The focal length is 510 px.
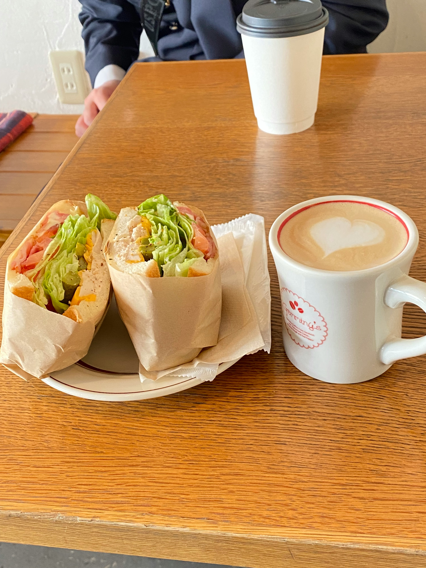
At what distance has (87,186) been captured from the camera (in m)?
0.79

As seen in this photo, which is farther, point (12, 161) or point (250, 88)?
point (12, 161)

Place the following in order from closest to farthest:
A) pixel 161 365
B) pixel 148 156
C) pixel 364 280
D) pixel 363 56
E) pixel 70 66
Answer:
pixel 364 280
pixel 161 365
pixel 148 156
pixel 363 56
pixel 70 66

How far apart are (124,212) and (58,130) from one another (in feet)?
3.79

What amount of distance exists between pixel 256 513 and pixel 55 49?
2.28 m

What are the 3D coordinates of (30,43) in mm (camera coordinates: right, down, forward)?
(-781, -1029, 2193)

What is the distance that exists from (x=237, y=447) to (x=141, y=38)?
78.8 inches

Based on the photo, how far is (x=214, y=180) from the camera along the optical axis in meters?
0.76

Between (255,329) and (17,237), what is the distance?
1.31 feet

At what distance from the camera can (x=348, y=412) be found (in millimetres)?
407

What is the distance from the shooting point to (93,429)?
42 centimetres

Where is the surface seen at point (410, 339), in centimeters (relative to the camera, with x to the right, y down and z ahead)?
(16, 5, 42)

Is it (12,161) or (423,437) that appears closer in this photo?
(423,437)

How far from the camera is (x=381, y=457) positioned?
374 millimetres

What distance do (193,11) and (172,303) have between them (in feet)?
3.67

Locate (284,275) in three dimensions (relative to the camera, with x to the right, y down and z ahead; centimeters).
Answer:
(5, -1, 39)

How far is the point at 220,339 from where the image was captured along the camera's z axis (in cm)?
45

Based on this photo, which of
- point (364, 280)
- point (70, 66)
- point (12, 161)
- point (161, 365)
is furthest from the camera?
point (70, 66)

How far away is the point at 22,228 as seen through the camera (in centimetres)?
70

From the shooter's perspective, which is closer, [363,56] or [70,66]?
[363,56]

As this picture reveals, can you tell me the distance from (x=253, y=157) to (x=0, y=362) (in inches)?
20.5

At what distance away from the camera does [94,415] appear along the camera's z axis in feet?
1.43

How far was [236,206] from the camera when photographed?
0.69 m
